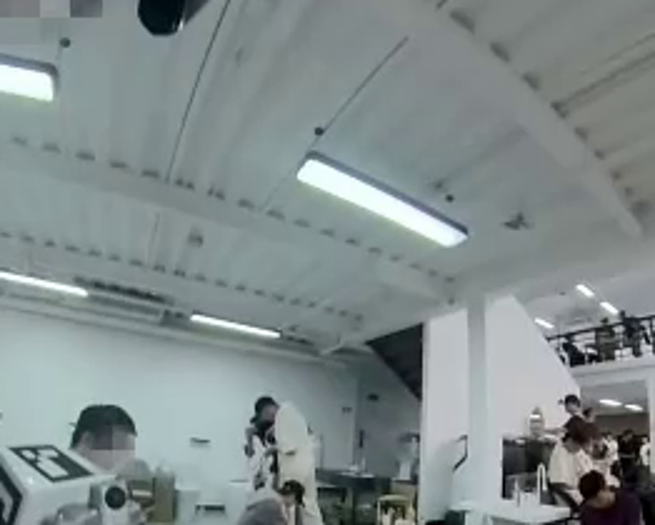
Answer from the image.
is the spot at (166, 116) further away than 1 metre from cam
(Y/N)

Y.

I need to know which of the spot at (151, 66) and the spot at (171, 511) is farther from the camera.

The spot at (171, 511).

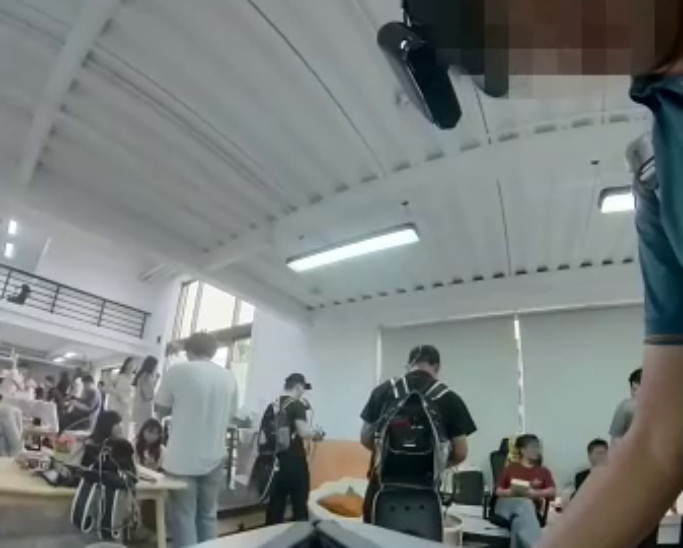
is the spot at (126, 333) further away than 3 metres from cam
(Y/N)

Y.

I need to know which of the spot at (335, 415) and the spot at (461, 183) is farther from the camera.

The spot at (335, 415).

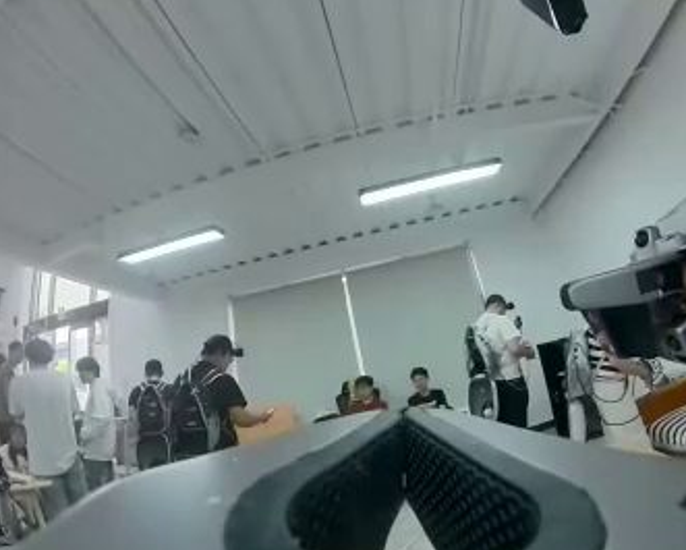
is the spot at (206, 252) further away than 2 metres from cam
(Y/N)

Y.

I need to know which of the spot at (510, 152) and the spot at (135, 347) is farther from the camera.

The spot at (135, 347).

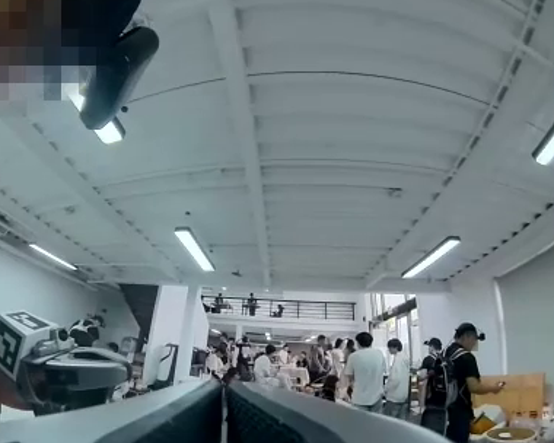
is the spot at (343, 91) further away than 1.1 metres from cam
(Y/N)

Y.

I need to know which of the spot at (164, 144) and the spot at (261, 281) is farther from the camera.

The spot at (261, 281).

